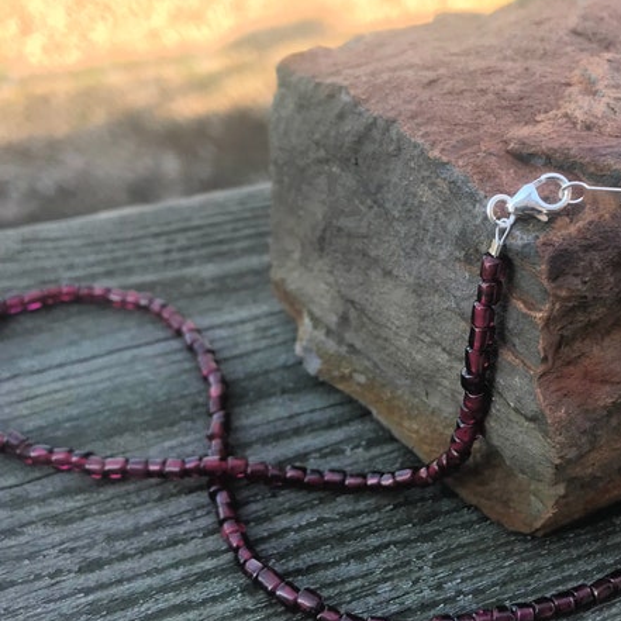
Q1. Looking at the picture, what's the actual width of the silver lobster clasp seen at column 532, row 199?
A1. Roughly 0.6 centimeters

Q2. How long is it, the silver lobster clasp seen at column 532, row 199?
A2. Roughly 1.4 centimeters

Q3. Depth estimate for the silver lobster clasp seen at column 532, row 199, please.
A3. Roughly 24.8 centimeters

